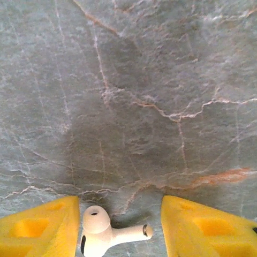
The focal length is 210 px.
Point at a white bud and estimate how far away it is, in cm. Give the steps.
Pixel: (107, 233)
Endpoints: (82, 231), (152, 231)
Apparent span = 152 - 82 = 70 px
Real span ≈ 3.2 cm
Distance = focal length × real span / apparent span = 210 × 3.2 / 70 = 9.6 cm
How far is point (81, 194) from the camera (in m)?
0.098
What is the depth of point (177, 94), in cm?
7.2
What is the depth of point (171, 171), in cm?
8.4
